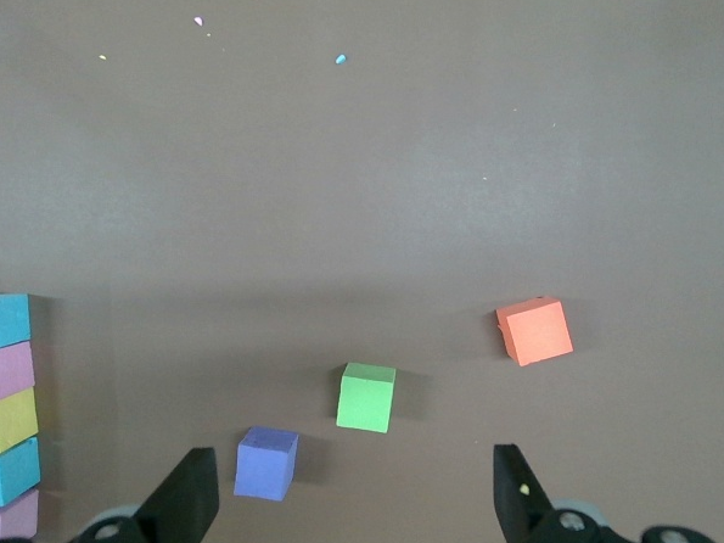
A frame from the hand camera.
<question>Side offset from my fingertips to the blue block at (x=267, y=449), in cm? Round it. Positive means right.</question>
<answer>-13</answer>
<question>sideways offset the orange cube at (x=534, y=328) vs gripper
Use cm. Round it. Use signs: + is right.</question>
<answer>18</answer>
<question>What's the along-axis gap between the gripper tips and the orange cube at (x=534, y=328), in cm? Round it.</question>
<answer>35</answer>
<question>gap between jaw tips and the green cube at (x=366, y=385), in cm? Round it.</question>
<answer>37</answer>
